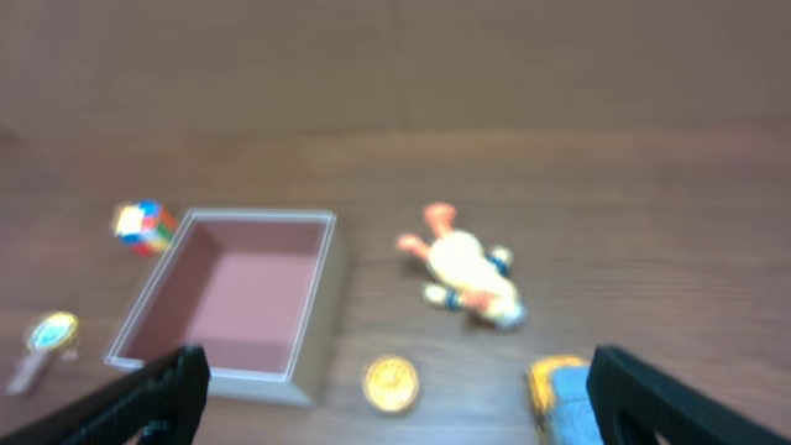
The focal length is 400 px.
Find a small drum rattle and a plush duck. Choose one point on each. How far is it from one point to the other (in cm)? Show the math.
Small drum rattle: at (51, 341), depth ≈ 50.9 cm
Plush duck: at (476, 289), depth ≈ 43.6 cm
Difference across the image ≈ 53.4 cm
Depth difference = 50.9 − 43.6 = 7.3 cm
Total distance = √(difference across the image² + depth difference²) = √(53.4² + 7.3²) = 53.9 cm
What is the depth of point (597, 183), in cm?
56.6
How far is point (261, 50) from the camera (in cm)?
60.5
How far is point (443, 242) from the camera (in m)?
0.463
